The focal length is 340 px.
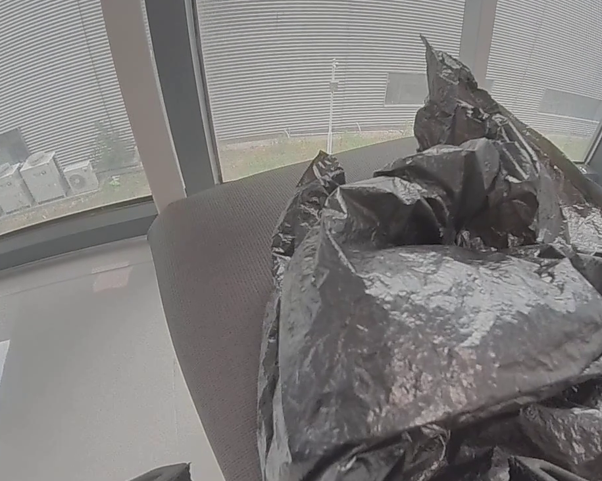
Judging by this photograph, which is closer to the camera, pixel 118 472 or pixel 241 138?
pixel 118 472

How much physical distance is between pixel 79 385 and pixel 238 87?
0.75 m

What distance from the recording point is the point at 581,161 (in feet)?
3.89

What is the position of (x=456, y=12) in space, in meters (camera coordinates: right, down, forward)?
(0.382, -0.612, 0.768)

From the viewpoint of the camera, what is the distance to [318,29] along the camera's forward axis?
75.3 centimetres

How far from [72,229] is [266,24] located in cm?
74.8

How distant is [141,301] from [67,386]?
258 millimetres

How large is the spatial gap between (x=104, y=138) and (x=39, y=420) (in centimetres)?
67.5

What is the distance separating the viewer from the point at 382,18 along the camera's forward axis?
2.488 ft

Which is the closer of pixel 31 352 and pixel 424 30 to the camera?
pixel 31 352

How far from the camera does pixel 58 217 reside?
0.91 metres

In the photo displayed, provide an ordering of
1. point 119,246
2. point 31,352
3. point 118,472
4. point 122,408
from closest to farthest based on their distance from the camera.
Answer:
point 118,472 < point 122,408 < point 31,352 < point 119,246

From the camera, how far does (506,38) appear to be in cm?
82.4

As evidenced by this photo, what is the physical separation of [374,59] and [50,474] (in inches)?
45.38

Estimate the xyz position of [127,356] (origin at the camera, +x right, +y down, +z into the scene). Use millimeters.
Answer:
(-379, 236, 669)

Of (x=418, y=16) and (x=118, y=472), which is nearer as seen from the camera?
(x=118, y=472)

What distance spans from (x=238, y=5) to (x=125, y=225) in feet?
2.03

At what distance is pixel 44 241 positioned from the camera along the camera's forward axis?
0.90 meters

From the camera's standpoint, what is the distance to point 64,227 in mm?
916

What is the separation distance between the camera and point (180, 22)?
0.66 meters

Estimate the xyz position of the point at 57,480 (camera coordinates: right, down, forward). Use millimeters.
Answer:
(-465, 412, 458)

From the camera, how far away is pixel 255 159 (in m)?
0.93

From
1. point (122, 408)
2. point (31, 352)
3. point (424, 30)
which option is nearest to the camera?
point (122, 408)
